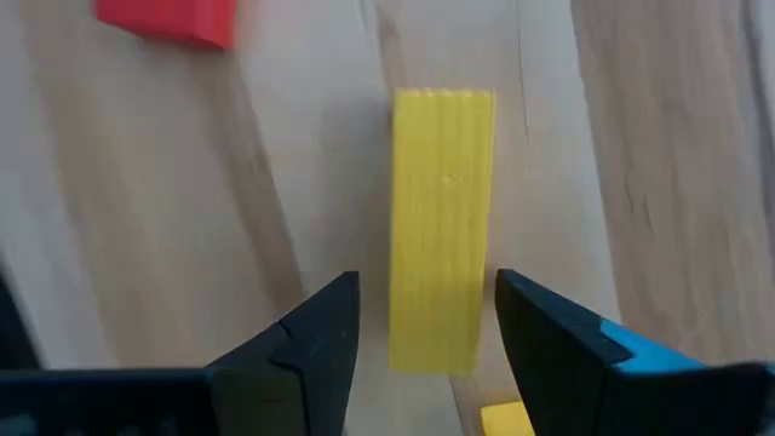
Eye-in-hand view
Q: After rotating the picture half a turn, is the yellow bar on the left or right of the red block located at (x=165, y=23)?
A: left
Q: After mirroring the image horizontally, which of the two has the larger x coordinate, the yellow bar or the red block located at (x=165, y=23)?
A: the red block
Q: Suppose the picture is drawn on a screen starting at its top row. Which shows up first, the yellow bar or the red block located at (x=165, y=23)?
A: the red block
